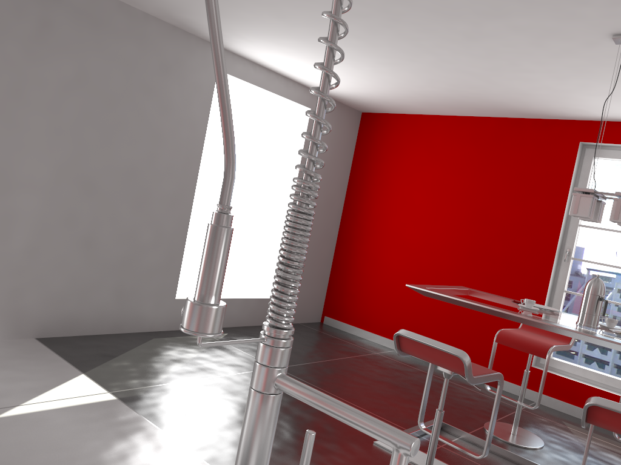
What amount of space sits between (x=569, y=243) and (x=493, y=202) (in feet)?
2.59

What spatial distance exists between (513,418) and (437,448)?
1.23m

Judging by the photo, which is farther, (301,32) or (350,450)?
(301,32)

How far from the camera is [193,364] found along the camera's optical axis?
161 inches

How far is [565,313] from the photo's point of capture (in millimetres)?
3338

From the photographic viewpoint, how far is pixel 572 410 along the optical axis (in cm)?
469

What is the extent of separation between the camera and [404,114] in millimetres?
6087

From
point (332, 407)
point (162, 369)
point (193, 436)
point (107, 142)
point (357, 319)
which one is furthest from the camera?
point (357, 319)

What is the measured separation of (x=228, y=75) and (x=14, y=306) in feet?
8.68

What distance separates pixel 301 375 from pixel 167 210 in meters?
1.81

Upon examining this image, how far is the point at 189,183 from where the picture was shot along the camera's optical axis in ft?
15.7

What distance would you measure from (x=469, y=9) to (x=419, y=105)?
99.8 inches

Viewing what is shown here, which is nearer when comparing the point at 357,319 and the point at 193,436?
the point at 193,436

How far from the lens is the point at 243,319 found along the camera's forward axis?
5592 mm

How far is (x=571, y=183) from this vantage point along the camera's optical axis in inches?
193

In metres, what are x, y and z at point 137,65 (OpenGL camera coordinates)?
(-1.36, 1.32, -4.23)

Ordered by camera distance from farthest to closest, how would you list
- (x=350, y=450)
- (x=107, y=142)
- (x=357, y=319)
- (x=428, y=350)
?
(x=357, y=319) > (x=107, y=142) > (x=350, y=450) > (x=428, y=350)

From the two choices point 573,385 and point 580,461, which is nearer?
point 580,461

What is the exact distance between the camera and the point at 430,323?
18.5ft

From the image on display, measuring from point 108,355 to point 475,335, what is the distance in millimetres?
3413

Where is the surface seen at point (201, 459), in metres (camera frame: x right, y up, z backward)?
(-0.55, -1.14, -2.70)

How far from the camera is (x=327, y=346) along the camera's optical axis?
18.0 ft

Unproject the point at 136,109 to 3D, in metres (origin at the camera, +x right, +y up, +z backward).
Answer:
(-1.39, 0.98, -4.29)
